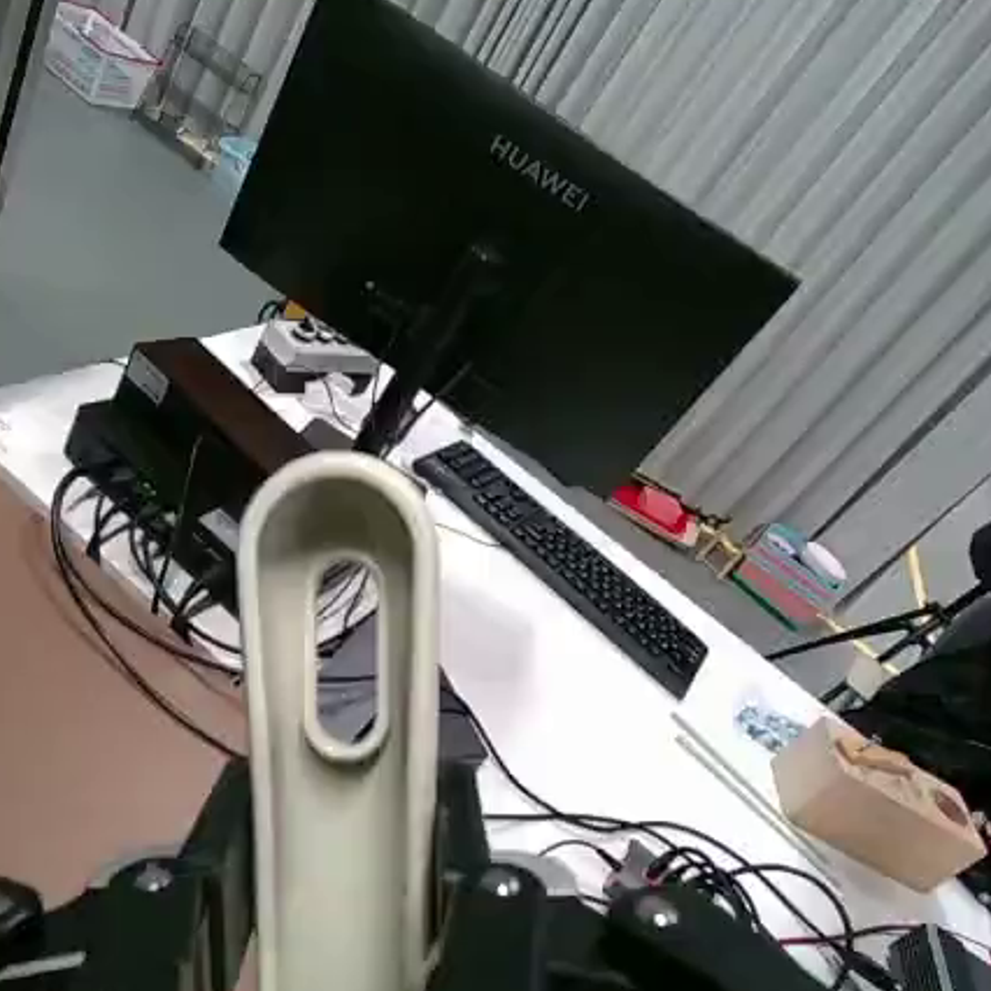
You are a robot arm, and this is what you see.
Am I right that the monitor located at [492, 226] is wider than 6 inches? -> yes
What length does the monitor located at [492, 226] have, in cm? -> 52.4 centimetres
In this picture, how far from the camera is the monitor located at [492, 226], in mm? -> 892 millimetres
